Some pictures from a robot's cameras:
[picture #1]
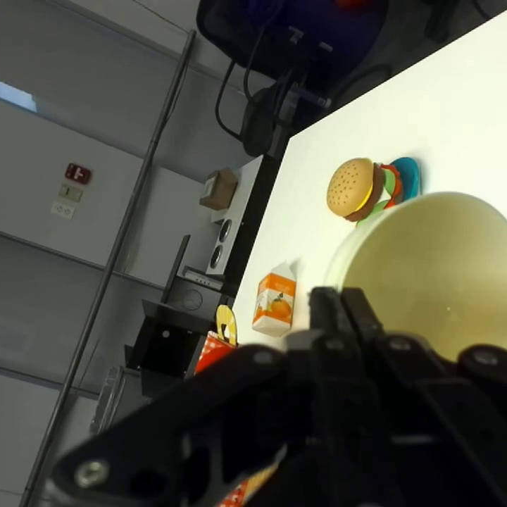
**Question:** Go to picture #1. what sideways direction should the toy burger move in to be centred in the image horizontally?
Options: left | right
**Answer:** left

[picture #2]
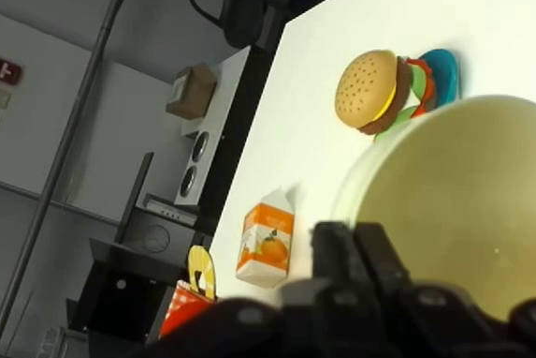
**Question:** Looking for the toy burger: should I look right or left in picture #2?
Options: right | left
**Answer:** right

